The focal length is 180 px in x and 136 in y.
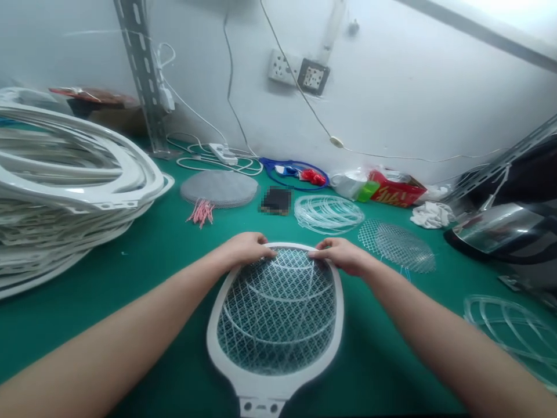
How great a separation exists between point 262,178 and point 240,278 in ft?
1.425

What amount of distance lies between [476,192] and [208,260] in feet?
3.863

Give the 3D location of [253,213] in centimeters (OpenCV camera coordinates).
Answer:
(-6.0, 1.5, 46.9)

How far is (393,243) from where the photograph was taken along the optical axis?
0.462 metres

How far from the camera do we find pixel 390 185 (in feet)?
2.031

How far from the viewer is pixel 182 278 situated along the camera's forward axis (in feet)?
0.703

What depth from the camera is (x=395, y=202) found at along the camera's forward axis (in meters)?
0.684

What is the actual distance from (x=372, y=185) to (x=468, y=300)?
0.467 m

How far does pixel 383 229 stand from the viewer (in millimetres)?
517

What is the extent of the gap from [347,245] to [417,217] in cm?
52.6

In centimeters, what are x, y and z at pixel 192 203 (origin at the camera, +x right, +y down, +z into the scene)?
(-18.6, -1.7, 44.2)

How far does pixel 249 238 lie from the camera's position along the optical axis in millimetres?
284

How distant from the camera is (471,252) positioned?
18.85 inches

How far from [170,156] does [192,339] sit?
2.076 ft

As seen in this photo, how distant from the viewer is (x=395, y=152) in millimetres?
618

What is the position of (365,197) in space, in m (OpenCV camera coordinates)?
(0.322, -0.058, 0.633)

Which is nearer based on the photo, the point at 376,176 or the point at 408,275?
the point at 408,275

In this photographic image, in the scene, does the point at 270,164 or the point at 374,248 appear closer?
the point at 374,248

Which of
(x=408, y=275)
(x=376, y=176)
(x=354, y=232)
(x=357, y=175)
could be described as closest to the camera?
(x=408, y=275)

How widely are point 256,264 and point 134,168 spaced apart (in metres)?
0.306

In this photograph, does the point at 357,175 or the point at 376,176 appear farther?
the point at 376,176

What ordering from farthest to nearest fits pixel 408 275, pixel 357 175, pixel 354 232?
pixel 357 175
pixel 354 232
pixel 408 275

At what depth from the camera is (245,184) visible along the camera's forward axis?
546mm
